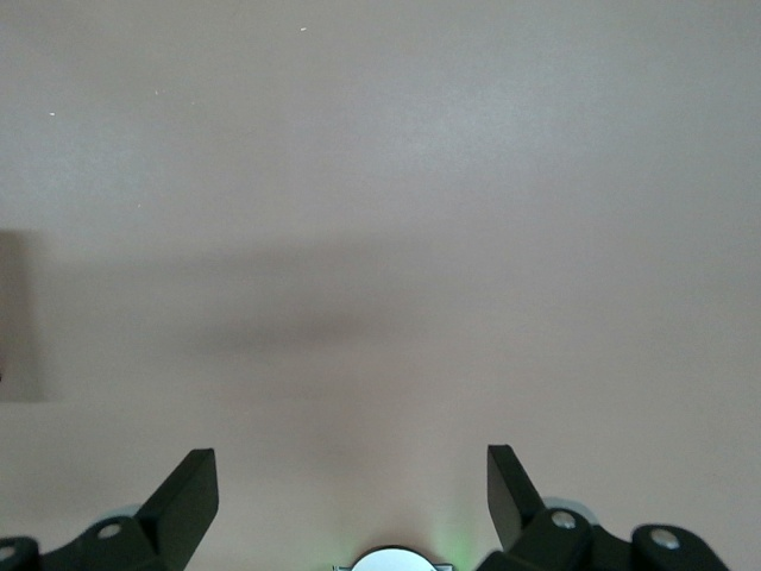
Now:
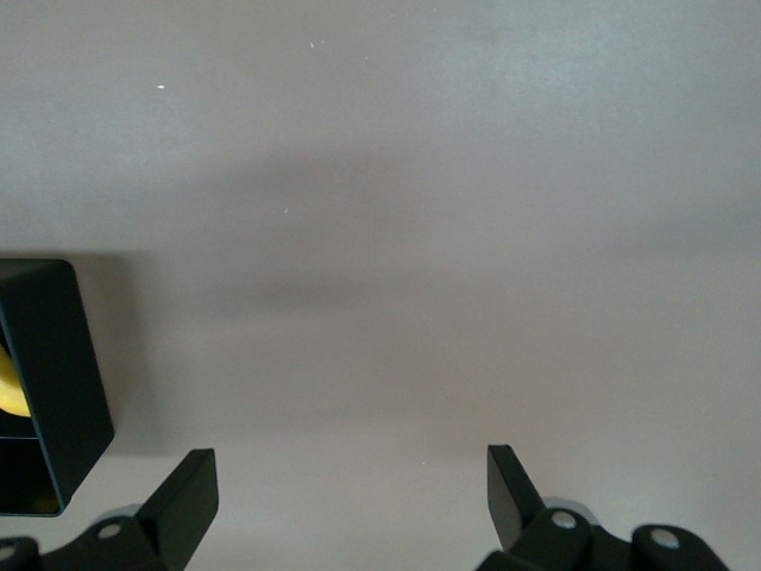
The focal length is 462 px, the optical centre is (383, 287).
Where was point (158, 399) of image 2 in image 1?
[39, 349]
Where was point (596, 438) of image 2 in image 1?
[376, 394]
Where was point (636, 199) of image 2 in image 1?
[382, 207]
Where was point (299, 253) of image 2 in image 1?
[148, 237]
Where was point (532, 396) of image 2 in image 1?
[323, 356]
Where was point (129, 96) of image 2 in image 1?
[30, 119]
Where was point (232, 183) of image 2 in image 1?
[101, 184]
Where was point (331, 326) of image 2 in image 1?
[171, 294]
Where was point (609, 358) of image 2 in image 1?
[377, 327]
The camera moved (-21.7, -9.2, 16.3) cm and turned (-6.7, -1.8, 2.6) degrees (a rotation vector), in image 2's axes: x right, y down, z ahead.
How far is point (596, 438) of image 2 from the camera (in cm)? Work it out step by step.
In image 1: (376, 394)
Lens distortion: small
With the camera's turn undone = (376, 394) rotated by (6.7, 1.8, -2.6) degrees = (394, 338)
Disparity in x = 394 − 596 = -202 px
Pixels from centre = 394 − 383 = 11 px
Depth = (focal length × move right − pixels from centre × move ahead) / disparity = (462 × (-21.7) − 11 × 16.3) / (-202) = (-10025.4 − 179.3) / (-202) = -10204.7 / (-202) = 50.5 cm
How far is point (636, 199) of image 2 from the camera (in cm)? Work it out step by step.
In image 1: (382, 207)
Lens distortion: small
With the camera's turn undone = (382, 207) rotated by (6.7, 1.8, -2.6) degrees = (392, 150)
Disparity in x = 392 − 636 = -244 px
Pixels from centre = 392 − 383 = 9 px
Depth = (focal length × move right − pixels from centre × move ahead) / disparity = (462 × (-21.7) − 9 × 16.3) / (-244) = (-10025.4 − 146.7) / (-244) = -10172.1 / (-244) = 41.7 cm
